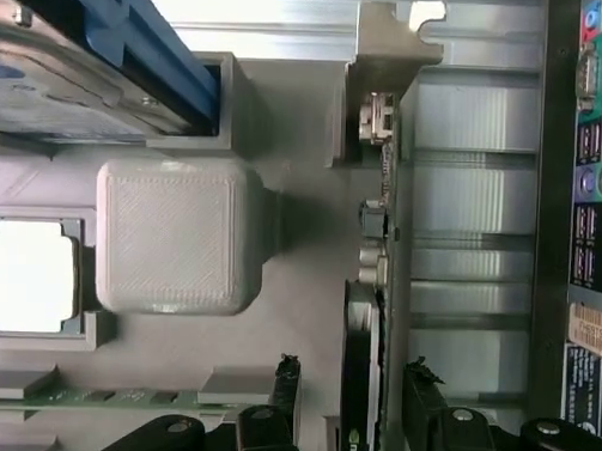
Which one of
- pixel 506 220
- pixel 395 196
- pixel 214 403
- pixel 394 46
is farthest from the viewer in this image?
pixel 506 220

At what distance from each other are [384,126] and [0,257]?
0.18 m

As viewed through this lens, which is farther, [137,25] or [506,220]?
[506,220]

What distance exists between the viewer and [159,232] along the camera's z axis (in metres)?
0.09

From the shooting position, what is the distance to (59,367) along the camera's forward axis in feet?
0.76

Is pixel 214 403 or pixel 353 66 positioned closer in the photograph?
pixel 353 66

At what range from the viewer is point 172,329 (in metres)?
0.23

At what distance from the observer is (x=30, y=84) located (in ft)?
0.41

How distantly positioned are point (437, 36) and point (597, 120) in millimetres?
84

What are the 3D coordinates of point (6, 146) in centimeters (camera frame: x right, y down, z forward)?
(-11.9, -3.2, 19.7)

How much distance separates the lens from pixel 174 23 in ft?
0.76

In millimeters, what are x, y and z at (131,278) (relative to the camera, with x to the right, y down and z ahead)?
(-30, 10, 87)

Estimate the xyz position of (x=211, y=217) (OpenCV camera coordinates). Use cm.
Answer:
(-1.6, -0.1, 8.5)

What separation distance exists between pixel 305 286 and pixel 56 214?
118 mm

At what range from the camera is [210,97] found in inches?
7.09

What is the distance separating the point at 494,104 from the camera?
0.23 metres

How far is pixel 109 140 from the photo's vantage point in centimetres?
21.1

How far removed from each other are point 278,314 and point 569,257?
0.14m

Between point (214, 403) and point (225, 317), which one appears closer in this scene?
point (214, 403)

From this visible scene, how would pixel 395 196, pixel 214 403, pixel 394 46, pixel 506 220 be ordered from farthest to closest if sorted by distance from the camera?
pixel 506 220 > pixel 214 403 > pixel 395 196 > pixel 394 46

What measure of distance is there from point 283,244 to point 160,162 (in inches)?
5.51

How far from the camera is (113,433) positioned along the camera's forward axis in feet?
0.76

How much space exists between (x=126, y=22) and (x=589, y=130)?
18.5cm
